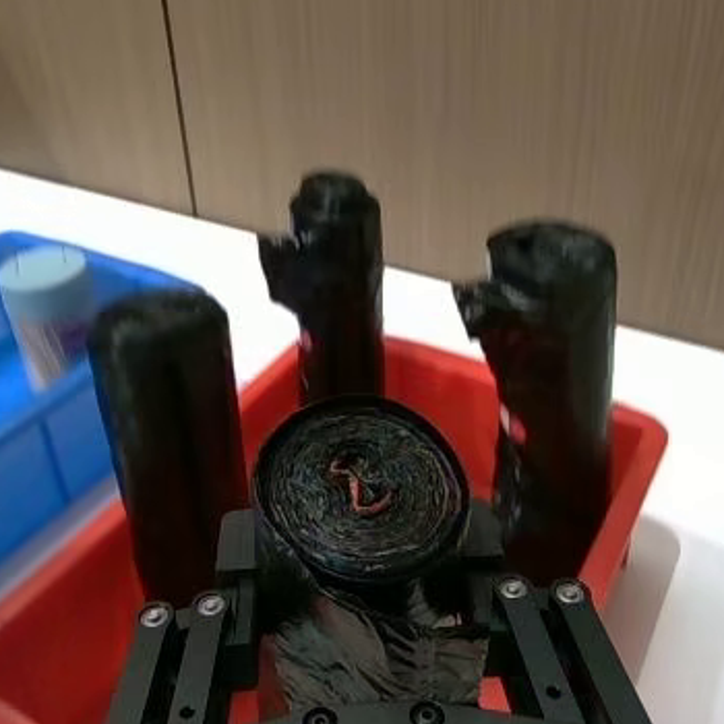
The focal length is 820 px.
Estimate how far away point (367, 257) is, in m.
0.349
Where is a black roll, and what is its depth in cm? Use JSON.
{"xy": [360, 578], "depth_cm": 12.8}
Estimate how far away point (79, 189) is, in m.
0.791
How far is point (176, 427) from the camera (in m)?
0.260
